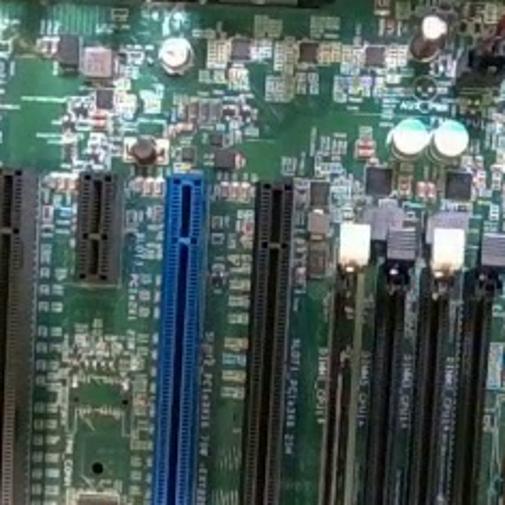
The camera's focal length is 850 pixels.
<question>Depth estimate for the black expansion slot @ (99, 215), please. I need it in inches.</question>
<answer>8 inches</answer>
